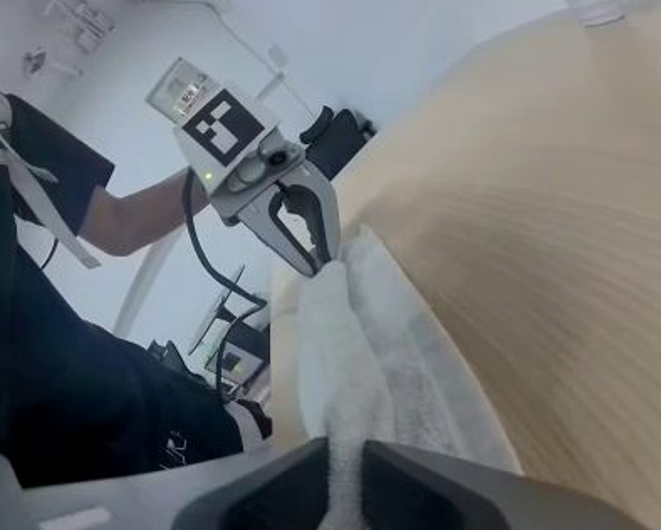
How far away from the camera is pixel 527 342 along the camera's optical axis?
8.9 cm

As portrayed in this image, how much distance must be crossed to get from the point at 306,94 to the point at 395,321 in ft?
7.713

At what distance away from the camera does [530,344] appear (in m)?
0.087

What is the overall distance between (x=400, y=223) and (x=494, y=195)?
0.099m

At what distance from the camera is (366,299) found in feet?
0.659

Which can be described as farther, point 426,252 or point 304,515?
point 426,252

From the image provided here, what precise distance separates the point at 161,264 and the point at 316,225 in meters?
2.464

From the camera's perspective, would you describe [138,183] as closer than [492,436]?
No

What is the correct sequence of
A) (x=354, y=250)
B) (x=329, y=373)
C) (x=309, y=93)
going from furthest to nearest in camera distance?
1. (x=309, y=93)
2. (x=354, y=250)
3. (x=329, y=373)

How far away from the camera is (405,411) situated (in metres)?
0.114

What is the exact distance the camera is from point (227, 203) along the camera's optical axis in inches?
9.83

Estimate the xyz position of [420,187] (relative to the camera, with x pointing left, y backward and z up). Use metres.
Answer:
(-0.099, -0.277, 0.090)

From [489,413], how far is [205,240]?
99.25 inches

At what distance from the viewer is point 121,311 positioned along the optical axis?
2.208 m

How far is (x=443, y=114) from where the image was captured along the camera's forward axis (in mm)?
394

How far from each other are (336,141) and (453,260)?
6.426 feet

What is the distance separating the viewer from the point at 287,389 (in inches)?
8.56

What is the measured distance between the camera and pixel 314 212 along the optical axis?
0.273 meters

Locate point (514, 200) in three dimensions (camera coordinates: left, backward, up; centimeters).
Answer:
(-12.4, -15.1, 4.9)

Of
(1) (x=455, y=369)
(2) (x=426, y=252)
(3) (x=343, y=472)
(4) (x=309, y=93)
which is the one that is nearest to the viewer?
(3) (x=343, y=472)

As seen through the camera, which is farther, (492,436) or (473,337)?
(473,337)

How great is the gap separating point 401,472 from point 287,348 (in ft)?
0.741

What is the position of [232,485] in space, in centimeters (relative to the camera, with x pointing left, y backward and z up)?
(2.8, -5.1, -5.8)
